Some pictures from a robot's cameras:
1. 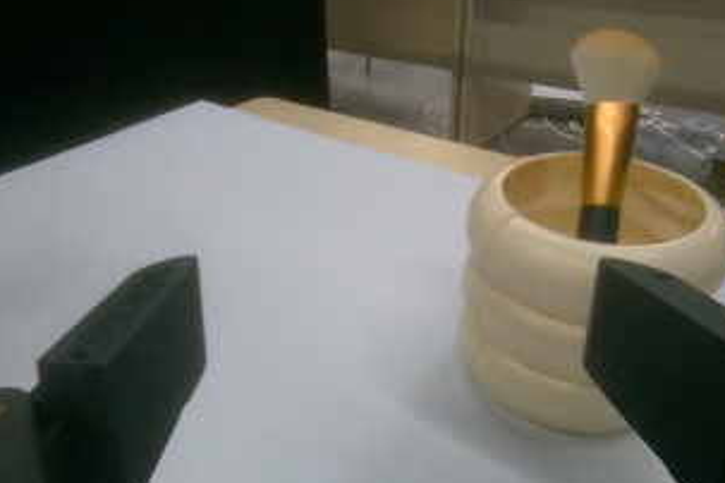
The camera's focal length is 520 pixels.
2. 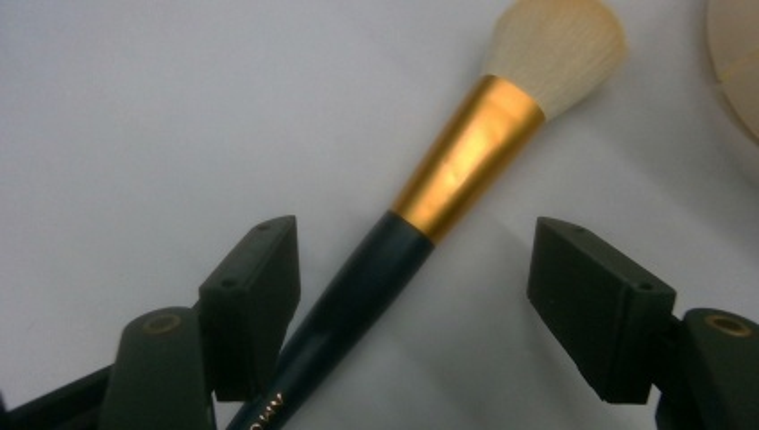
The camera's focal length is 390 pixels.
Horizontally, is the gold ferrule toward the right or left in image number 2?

right

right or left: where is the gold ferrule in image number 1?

right

